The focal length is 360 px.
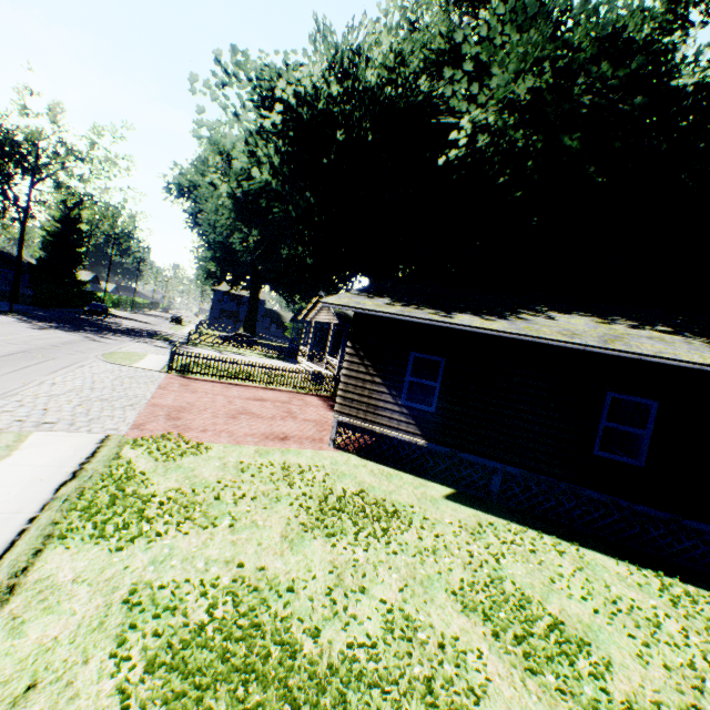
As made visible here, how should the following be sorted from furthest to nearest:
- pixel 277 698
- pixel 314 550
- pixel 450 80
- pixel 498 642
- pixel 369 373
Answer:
pixel 450 80, pixel 369 373, pixel 314 550, pixel 498 642, pixel 277 698

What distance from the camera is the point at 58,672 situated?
3273mm

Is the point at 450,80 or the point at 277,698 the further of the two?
the point at 450,80

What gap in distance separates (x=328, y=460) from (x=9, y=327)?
24.6 m

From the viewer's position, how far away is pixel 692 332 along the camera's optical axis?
31.2 ft

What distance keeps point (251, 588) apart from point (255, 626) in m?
0.50

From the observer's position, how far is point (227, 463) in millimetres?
8656

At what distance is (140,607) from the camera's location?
13.6ft

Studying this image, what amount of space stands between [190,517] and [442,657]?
14.1 ft

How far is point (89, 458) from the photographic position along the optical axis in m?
7.25

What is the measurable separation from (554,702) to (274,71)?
16.7 metres

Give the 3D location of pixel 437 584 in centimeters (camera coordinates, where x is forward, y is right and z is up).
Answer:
(569, 132, -367)

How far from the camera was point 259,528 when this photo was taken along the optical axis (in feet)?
20.4

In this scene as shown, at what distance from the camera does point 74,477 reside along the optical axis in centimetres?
644

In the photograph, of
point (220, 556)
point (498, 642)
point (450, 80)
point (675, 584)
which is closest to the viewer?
point (498, 642)

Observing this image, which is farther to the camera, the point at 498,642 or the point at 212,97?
the point at 212,97

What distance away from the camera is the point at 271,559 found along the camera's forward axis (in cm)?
546

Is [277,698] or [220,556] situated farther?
[220,556]

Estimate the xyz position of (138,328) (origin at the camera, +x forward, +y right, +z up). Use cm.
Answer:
(3953, -2415, 290)

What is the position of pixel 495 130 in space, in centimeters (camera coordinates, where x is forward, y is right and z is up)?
(1196, 473, 757)

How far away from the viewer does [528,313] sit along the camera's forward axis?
10.5 m

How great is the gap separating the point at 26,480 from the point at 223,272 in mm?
54274

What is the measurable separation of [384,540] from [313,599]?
2.17 m
